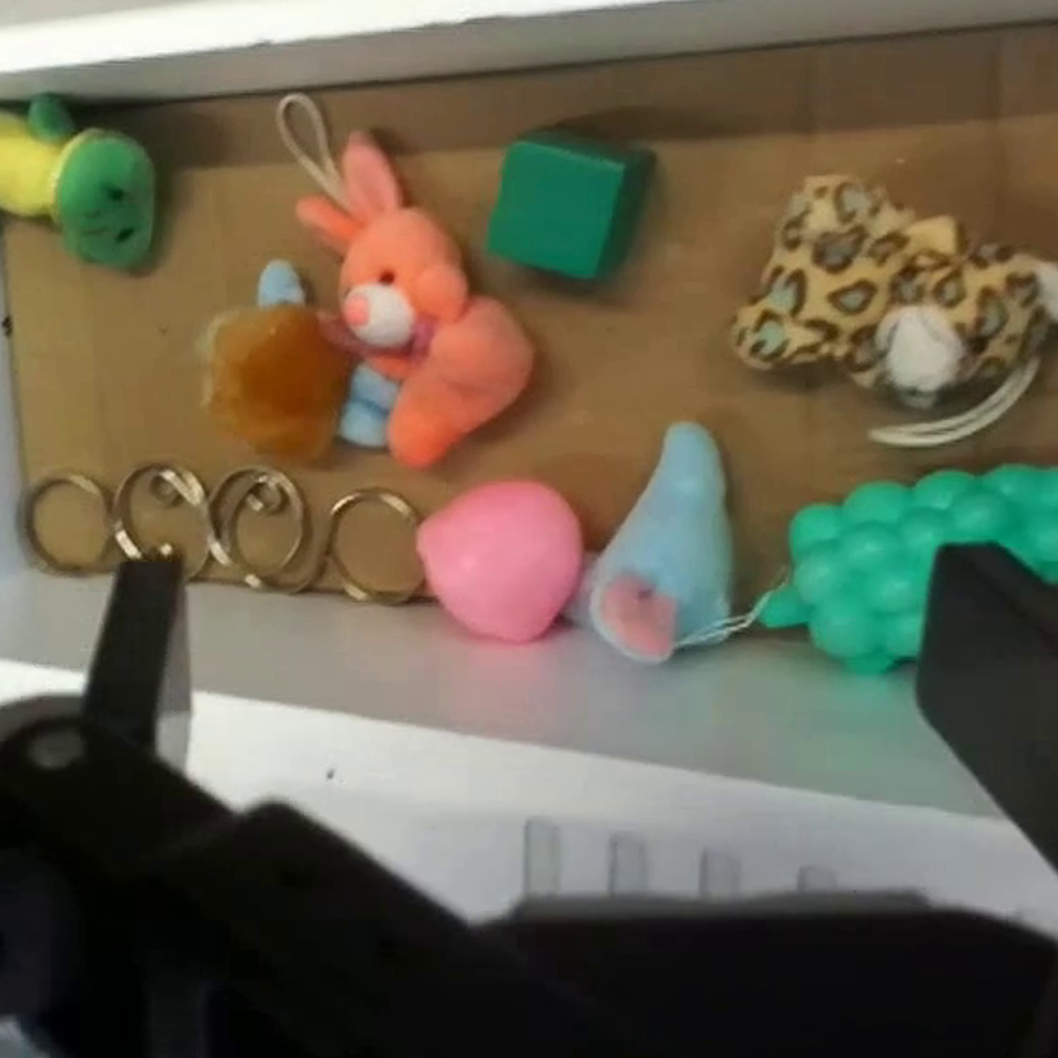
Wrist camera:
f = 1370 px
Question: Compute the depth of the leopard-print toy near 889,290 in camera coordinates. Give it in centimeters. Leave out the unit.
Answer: 31.1

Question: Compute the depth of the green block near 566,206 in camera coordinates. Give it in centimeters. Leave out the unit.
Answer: 33.8

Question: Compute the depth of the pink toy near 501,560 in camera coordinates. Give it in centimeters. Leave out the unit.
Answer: 36.1

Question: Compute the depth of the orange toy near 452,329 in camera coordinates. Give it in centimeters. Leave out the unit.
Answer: 35.3

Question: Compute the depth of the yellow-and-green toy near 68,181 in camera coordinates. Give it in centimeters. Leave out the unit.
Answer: 40.2

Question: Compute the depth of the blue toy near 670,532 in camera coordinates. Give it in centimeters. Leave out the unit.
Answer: 34.5

